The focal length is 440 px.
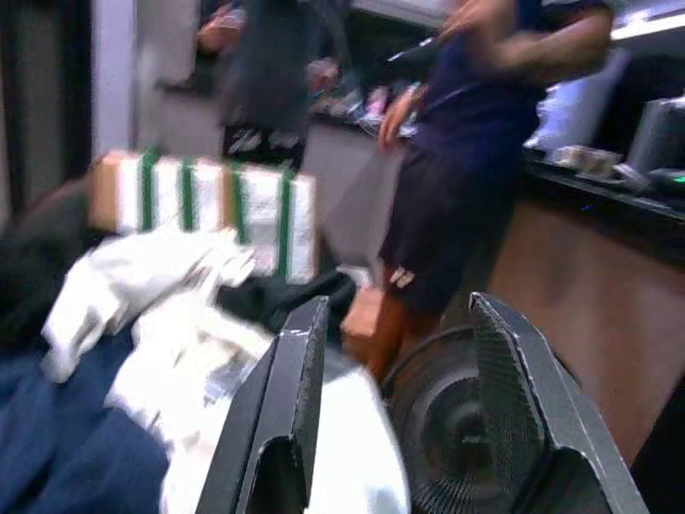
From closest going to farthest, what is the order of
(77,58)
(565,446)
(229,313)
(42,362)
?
(565,446) → (42,362) → (229,313) → (77,58)

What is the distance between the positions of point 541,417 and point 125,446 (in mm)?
248

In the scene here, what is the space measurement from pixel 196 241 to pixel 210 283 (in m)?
0.059

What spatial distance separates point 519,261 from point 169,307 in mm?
734

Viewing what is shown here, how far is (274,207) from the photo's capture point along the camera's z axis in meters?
0.545

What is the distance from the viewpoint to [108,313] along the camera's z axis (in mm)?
375

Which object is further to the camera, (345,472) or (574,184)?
(574,184)

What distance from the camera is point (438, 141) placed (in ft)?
3.059

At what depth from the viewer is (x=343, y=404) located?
0.320m

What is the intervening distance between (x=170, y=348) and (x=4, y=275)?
0.148 m

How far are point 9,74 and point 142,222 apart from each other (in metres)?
0.627

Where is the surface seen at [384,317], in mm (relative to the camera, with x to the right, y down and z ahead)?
(83, 144, 1020)

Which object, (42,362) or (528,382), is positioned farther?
(42,362)

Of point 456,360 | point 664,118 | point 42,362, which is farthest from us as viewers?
point 664,118

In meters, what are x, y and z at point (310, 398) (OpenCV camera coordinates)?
(-0.007, 0.026, 0.080)

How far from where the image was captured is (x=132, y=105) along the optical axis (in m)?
1.015

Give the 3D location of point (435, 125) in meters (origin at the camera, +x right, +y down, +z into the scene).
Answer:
(0.186, -0.280, 0.951)

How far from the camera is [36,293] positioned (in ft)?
1.188

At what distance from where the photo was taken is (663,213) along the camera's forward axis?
62.8 cm

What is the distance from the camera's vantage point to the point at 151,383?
12.84 inches

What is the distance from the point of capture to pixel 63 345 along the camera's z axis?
13.38 inches

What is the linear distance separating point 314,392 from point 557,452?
42mm

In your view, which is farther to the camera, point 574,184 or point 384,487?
point 574,184
